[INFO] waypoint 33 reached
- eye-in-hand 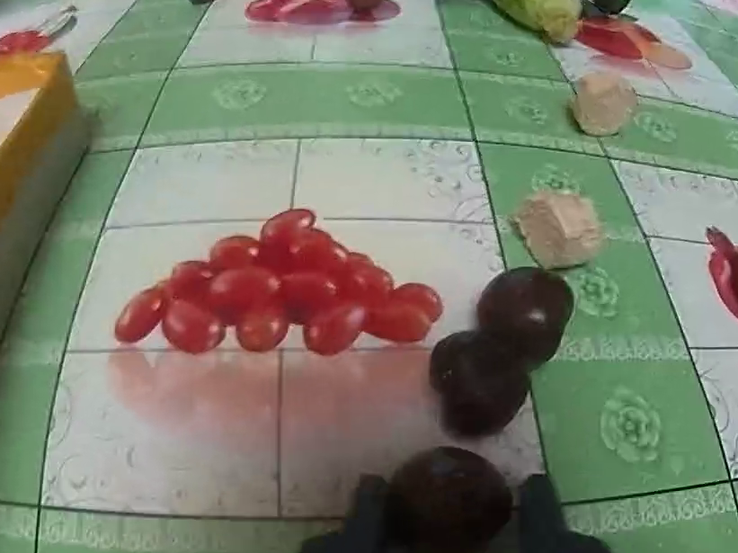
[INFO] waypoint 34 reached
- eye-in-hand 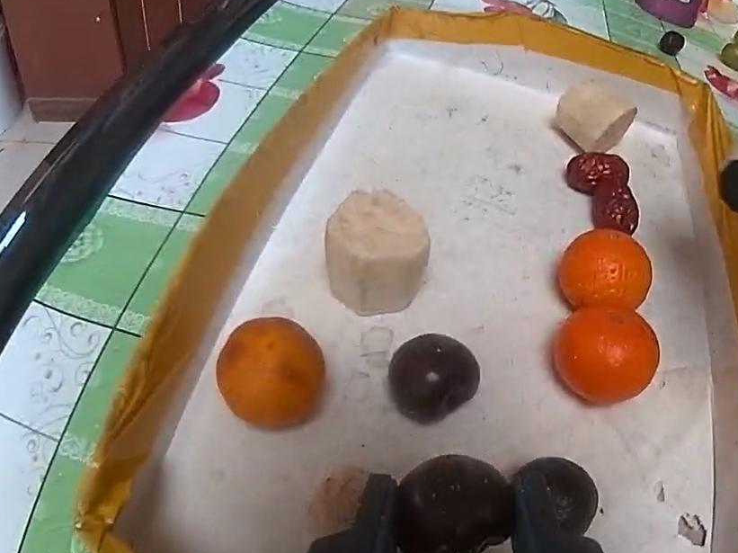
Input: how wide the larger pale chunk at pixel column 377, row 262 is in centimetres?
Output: 3.3
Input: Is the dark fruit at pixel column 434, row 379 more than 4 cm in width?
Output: No
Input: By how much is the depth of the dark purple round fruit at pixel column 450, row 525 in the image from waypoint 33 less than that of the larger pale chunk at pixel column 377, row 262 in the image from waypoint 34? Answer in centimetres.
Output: 5.6
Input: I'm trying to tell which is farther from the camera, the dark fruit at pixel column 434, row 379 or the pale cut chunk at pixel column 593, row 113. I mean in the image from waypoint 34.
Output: pale cut chunk
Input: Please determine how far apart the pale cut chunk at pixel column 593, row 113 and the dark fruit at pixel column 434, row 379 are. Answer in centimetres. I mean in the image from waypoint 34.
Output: 16.4
